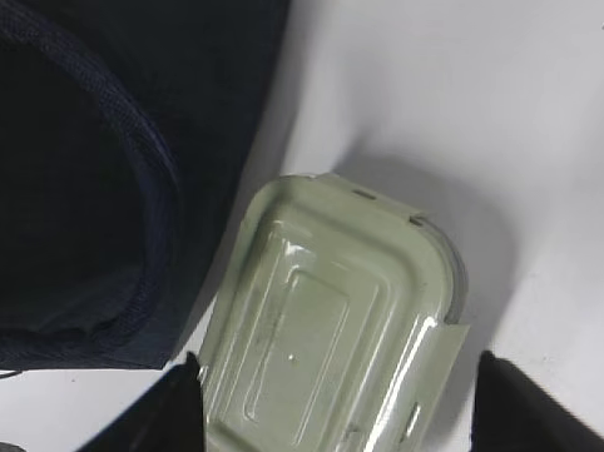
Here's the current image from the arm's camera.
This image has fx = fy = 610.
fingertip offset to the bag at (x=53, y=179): Left by 0.10 m, then up by 0.01 m, then forward by 0.12 m.
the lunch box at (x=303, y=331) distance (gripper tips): 0.13 m.
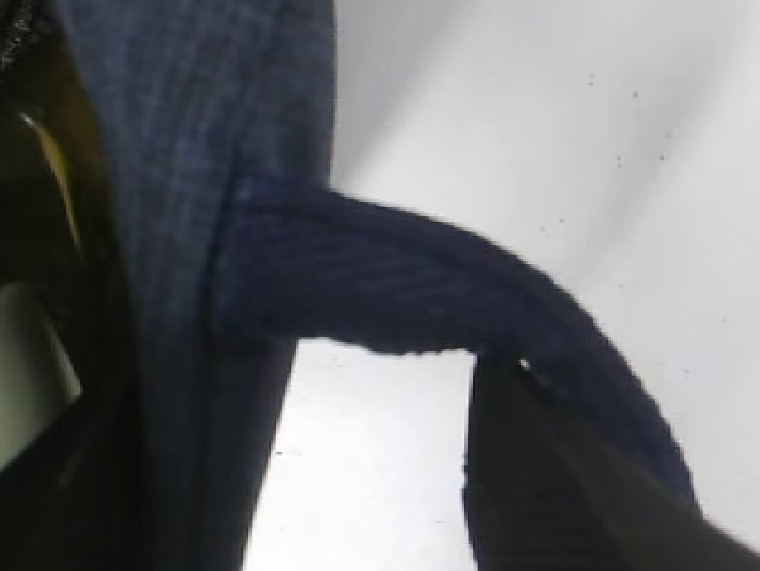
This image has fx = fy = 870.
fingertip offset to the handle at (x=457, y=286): Right by 0.02 m, then up by 0.03 m, then back by 0.01 m.
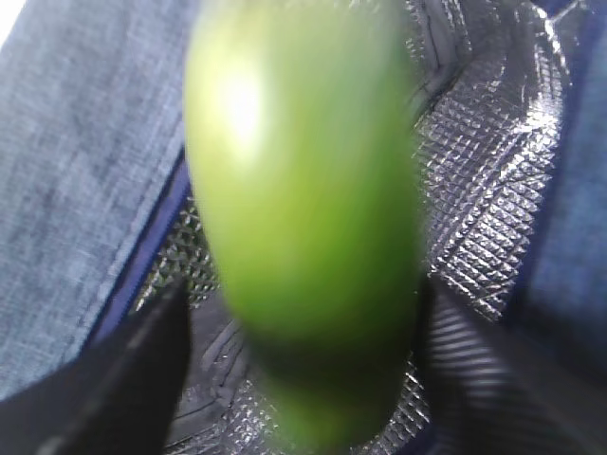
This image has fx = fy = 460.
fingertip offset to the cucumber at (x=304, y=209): Right by 0.00 m, then up by 0.04 m, then back by 0.02 m.
